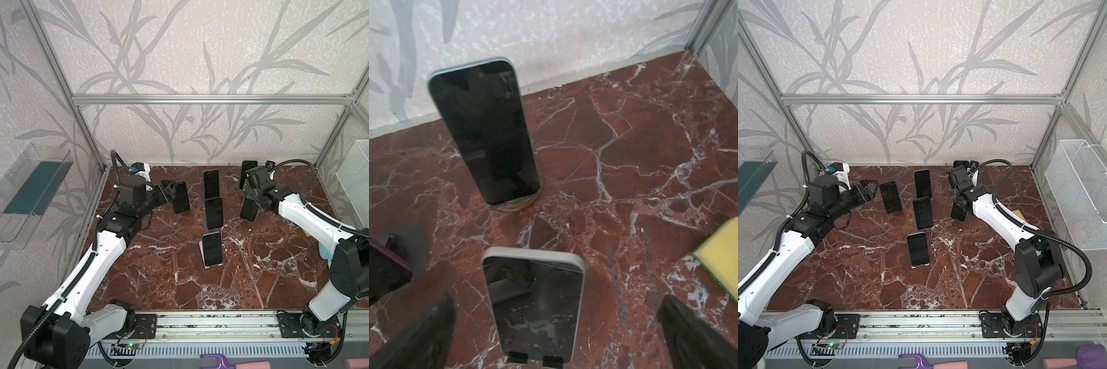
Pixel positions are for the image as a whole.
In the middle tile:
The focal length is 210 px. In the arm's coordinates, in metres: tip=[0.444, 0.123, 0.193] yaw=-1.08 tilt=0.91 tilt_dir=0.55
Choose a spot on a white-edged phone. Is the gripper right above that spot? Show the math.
White-edged phone: pixel (534, 303)
Where the gripper would land: (559, 299)
Offset right in the picture ≈ -0.020 m
Offset up in the picture ≈ -0.003 m
Picture right, in the arm's axes = (cos(yaw), sin(yaw)) = (cos(-1.08), sin(-1.08)) = (0.471, -0.882)
Picture up, in the arm's axes = (-sin(yaw), cos(yaw)) = (0.882, 0.471)
Move = offset right × picture right + offset up × picture up = -0.020 × (0.471, -0.882) + (-0.003) × (0.882, 0.471) = (-0.012, 0.016) m
Target = tip + move = (0.444, 0.123) + (-0.012, 0.016) = (0.432, 0.139) m
Length of the move = √((-0.012)² + 0.016²) = 0.02000 m
Lined up (within 0.02 m)? 0.02000 ≥ 0.02, so no
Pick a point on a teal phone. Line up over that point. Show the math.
Teal phone: pixel (487, 131)
Where the gripper would land: (559, 299)
Offset right in the picture ≈ -0.065 m
Offset up in the picture ≈ 0.133 m
Picture right, in the arm's axes = (cos(yaw), sin(yaw)) = (cos(-1.08), sin(-1.08)) = (0.471, -0.882)
Picture up, in the arm's axes = (-sin(yaw), cos(yaw)) = (0.882, 0.471)
Move = offset right × picture right + offset up × picture up = -0.065 × (0.471, -0.882) + 0.133 × (0.882, 0.471) = (0.087, 0.120) m
Target = tip + move = (0.444, 0.123) + (0.087, 0.120) = (0.531, 0.243) m
Length of the move = √(0.087² + 0.120²) = 0.148 m
Lined up already (within 0.02 m)? 0.148 ≥ 0.02, so no
